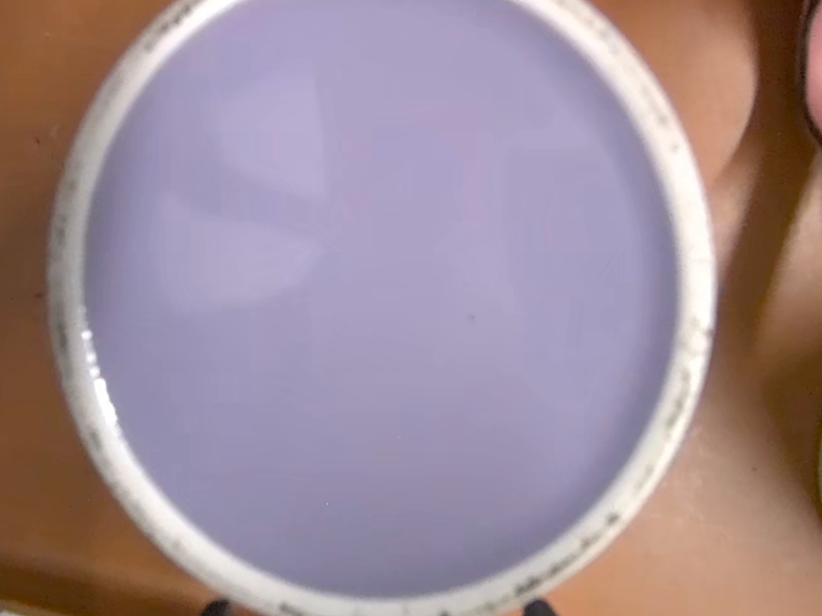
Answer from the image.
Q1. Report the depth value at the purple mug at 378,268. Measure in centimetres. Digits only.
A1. 7.1

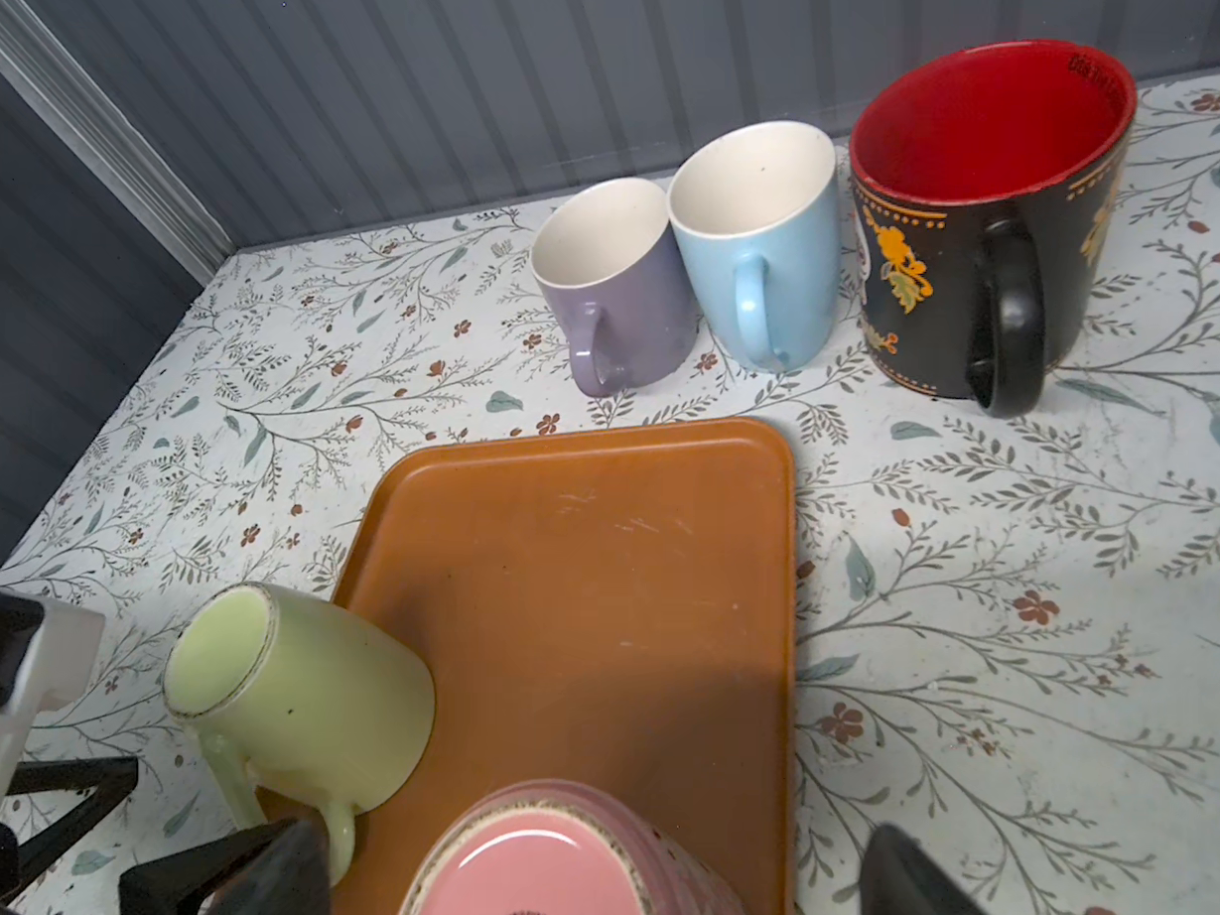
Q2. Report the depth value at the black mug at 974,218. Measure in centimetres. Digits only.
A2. 25.8

